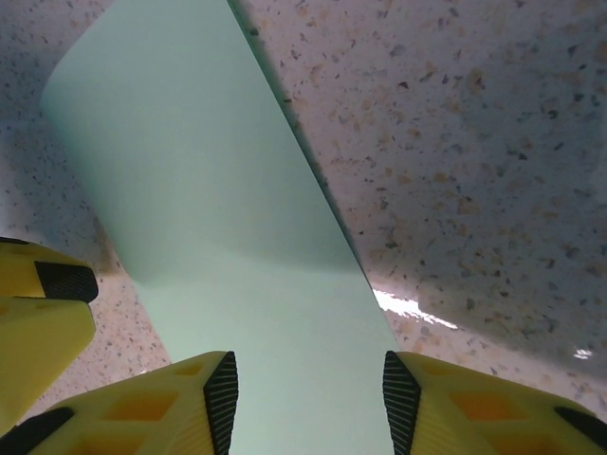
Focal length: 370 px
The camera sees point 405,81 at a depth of 92 mm.
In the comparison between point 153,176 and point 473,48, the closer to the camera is point 473,48.
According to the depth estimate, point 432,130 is 92 mm from the camera.
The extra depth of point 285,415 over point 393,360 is 61 mm.
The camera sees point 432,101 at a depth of 90 mm.
